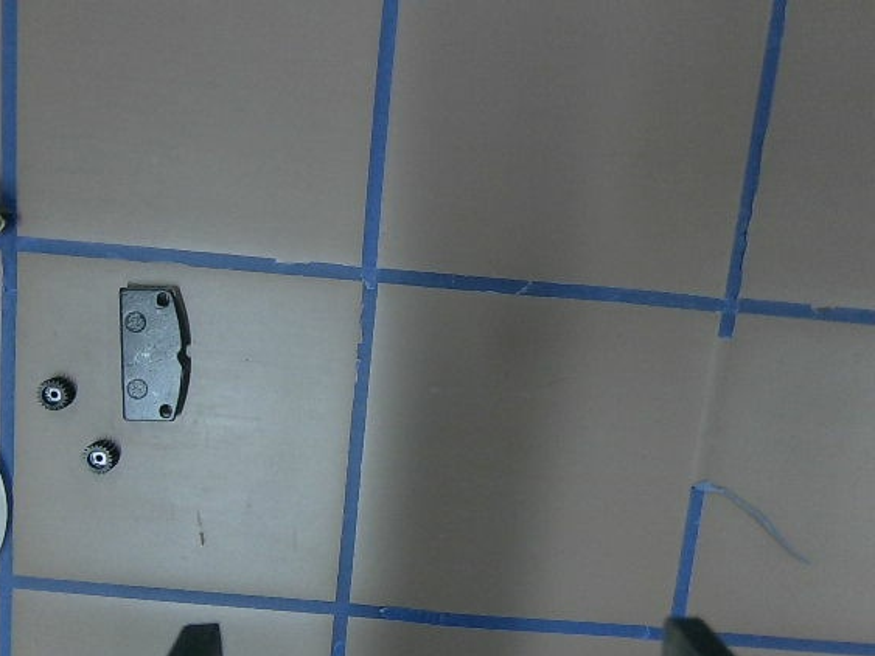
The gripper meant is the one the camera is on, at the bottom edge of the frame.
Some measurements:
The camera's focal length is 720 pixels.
Operator: What left/right and up/down correction puts the gear at column 58, row 392 dead ahead of the jaws?
1. right 23.3cm / up 0.9cm
2. left 23.3cm / up 0.9cm
Robot: 2.
